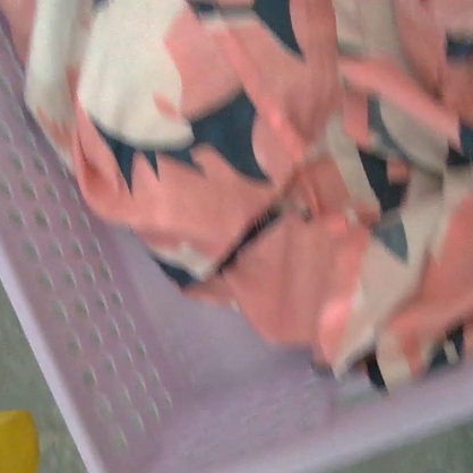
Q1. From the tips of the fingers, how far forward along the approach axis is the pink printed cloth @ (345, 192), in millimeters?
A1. 135 mm.

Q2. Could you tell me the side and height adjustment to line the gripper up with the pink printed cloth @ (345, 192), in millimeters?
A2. Right by 40 mm, up by 13 mm.

